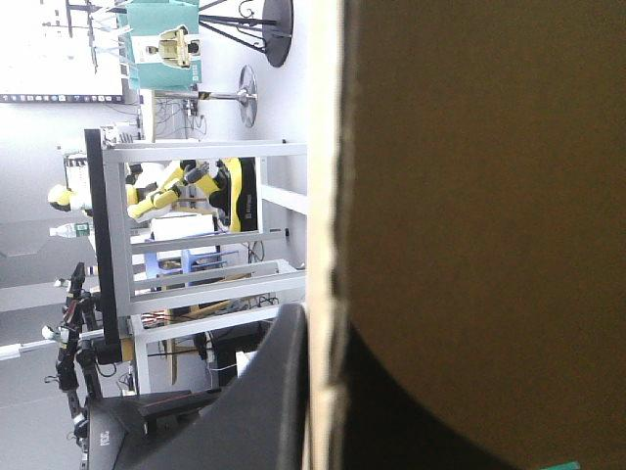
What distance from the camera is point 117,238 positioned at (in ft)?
5.67

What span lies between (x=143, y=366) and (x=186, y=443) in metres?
1.97

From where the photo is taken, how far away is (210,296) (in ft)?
6.23

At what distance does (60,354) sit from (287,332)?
1959mm

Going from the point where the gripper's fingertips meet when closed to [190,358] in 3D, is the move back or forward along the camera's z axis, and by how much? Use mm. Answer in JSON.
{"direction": "forward", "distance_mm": 2157}

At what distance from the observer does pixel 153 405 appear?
1601mm

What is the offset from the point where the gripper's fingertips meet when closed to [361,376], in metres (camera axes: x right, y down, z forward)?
(0.007, -0.003, -0.038)

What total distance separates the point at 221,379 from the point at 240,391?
2130mm

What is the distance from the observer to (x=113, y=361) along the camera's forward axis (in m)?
1.81

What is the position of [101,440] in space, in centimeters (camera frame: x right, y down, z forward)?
(-63.8, 70.9, 150.6)

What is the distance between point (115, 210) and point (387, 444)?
5.821ft

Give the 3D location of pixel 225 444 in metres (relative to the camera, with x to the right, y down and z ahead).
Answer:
(-0.011, 0.031, 0.064)

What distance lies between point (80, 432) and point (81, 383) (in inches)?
6.67

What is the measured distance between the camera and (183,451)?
0.06m

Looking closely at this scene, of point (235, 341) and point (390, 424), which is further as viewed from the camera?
point (235, 341)

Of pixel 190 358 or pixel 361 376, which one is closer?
pixel 361 376

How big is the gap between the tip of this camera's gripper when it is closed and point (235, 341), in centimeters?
206.2

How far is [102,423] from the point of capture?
5.198 feet

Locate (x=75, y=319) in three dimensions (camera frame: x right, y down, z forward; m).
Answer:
(-0.906, 0.426, 1.901)

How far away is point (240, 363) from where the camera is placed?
1.76m

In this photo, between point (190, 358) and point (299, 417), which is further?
point (190, 358)

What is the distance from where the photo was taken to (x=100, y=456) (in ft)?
4.71

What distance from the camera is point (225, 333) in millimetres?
2080
